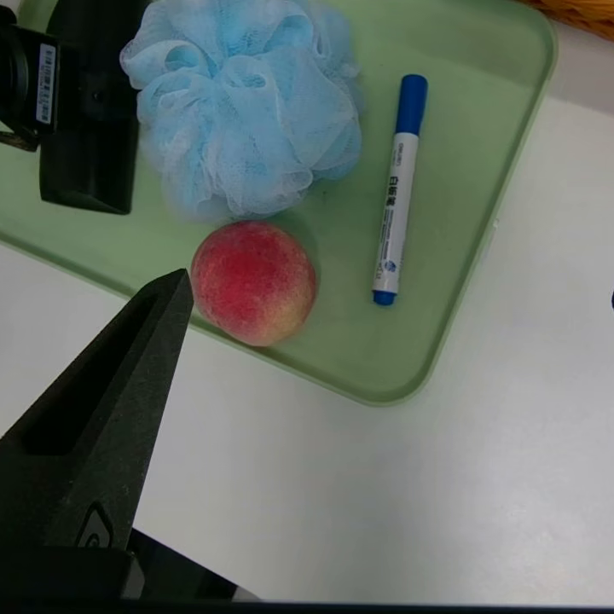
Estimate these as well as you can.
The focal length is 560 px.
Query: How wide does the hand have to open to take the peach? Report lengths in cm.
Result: 7.4 cm
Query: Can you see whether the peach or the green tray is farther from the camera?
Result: The green tray
